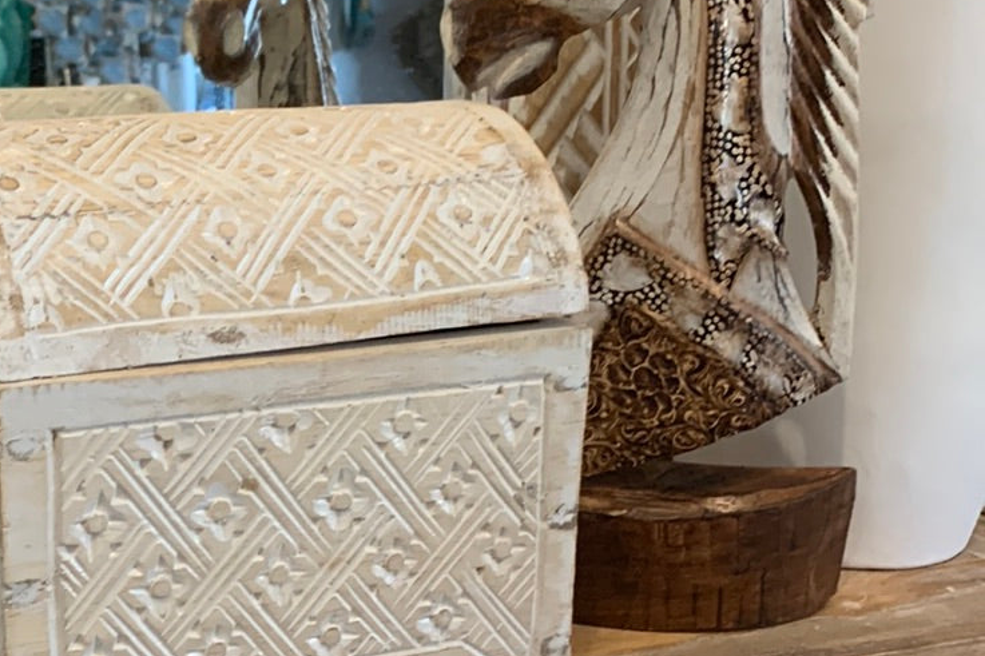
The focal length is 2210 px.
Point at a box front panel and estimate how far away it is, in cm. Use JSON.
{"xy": [285, 545], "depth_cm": 97.9}
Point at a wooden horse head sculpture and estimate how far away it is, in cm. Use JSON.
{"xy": [710, 70], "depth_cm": 111.5}
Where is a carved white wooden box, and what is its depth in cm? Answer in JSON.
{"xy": [219, 425], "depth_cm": 95.4}
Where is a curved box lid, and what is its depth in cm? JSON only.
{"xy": [219, 234], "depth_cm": 95.5}
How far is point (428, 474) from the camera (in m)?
0.996
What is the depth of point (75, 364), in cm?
92.6
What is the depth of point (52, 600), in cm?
94.0
